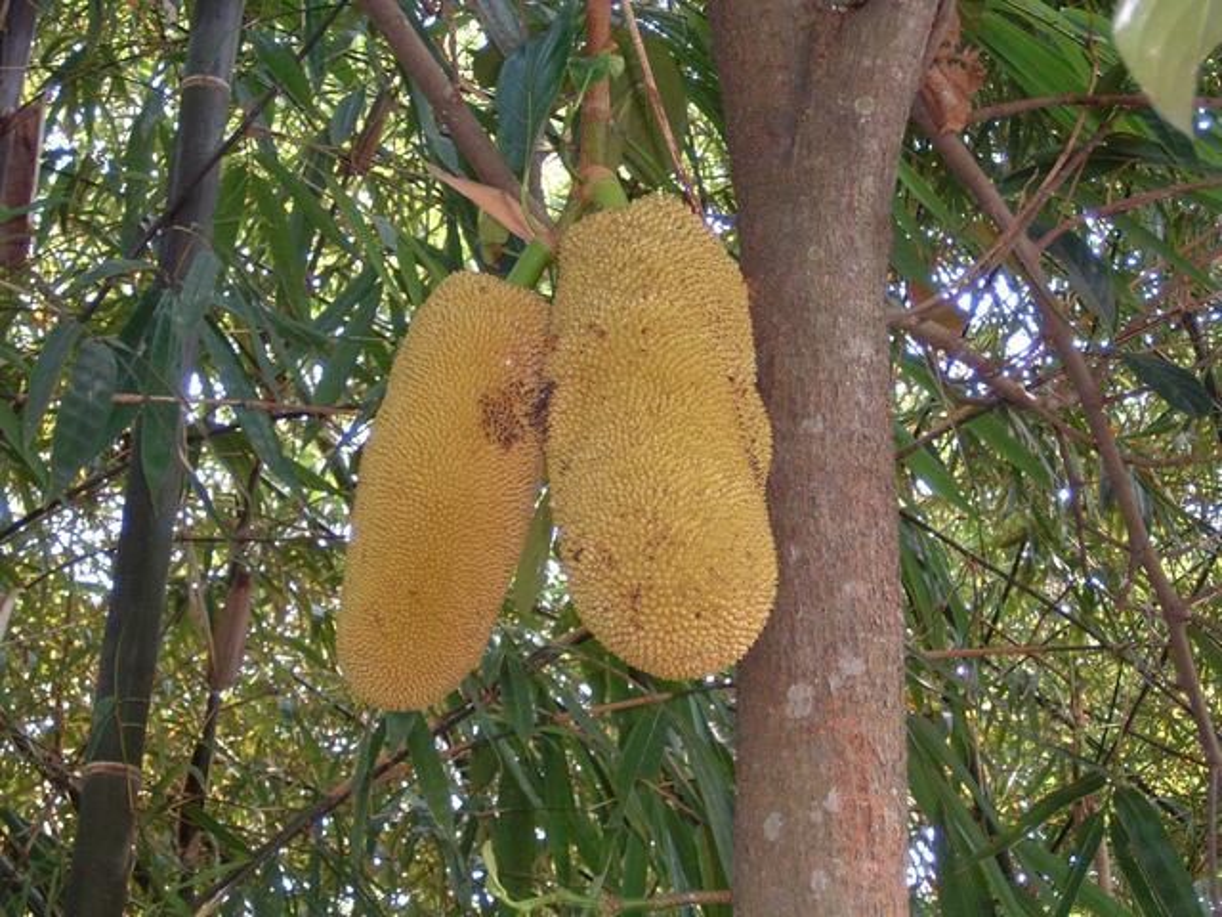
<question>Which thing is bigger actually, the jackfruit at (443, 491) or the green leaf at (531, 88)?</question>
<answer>jackfruit</answer>
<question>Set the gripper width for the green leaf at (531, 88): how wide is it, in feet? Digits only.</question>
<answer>0.2</answer>
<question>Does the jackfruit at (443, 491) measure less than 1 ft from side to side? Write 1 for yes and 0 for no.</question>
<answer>1</answer>
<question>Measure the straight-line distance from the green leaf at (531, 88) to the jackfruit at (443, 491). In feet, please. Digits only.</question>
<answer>1.4</answer>
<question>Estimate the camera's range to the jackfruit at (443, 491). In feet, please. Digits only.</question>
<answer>6.5</answer>
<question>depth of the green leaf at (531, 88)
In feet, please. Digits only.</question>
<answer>7.0</answer>
